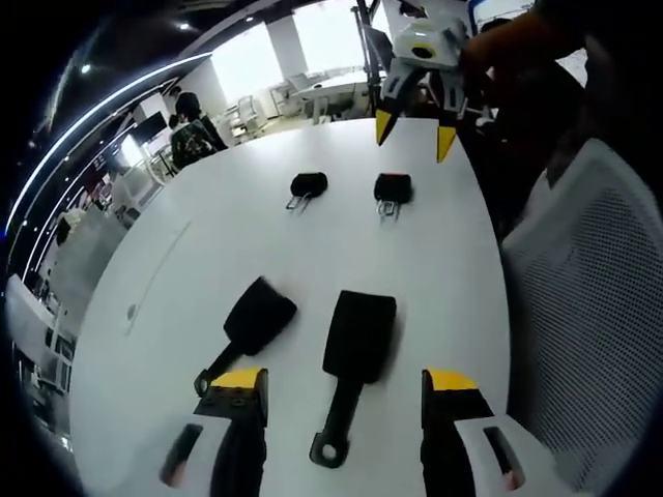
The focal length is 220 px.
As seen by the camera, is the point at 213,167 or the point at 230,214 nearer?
the point at 230,214

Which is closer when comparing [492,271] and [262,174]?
[492,271]

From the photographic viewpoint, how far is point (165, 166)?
2.232m

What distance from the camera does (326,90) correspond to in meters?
1.371

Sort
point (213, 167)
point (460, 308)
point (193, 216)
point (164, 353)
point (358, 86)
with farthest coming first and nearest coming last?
1. point (358, 86)
2. point (213, 167)
3. point (193, 216)
4. point (164, 353)
5. point (460, 308)

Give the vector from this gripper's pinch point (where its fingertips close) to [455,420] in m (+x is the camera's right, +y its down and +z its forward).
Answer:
(0.036, -0.004, -0.061)

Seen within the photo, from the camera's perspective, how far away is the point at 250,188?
40.5cm

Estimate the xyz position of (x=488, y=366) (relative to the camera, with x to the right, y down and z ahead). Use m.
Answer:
(0.128, 0.088, 0.145)

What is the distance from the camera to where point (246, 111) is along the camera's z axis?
9.748 ft

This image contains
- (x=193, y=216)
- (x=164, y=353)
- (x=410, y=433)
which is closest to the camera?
(x=410, y=433)

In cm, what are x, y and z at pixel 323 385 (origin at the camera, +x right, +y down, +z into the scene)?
(-1.6, 10.5, 17.0)

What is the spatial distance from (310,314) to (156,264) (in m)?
0.391

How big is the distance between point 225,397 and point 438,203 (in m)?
0.301

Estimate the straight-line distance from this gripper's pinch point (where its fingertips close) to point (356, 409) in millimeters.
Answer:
72

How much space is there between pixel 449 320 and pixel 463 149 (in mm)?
357

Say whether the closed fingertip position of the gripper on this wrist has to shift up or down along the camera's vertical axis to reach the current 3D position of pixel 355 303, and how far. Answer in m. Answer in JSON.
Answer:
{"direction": "up", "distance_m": 0.027}

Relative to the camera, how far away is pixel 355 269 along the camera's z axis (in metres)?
0.234

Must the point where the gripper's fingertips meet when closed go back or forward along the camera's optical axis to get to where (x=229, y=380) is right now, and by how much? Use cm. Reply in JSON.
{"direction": "back", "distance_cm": 2.9}

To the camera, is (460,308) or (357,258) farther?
(357,258)

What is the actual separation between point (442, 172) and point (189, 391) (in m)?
0.476

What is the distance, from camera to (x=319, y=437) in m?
0.138

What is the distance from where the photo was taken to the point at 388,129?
23.1 cm

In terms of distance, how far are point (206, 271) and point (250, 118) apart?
4.099 meters

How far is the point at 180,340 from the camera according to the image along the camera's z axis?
0.225m

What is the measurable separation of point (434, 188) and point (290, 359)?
0.948ft

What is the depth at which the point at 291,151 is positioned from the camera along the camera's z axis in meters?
0.475

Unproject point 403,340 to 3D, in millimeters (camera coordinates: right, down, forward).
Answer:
(54, 66, 180)
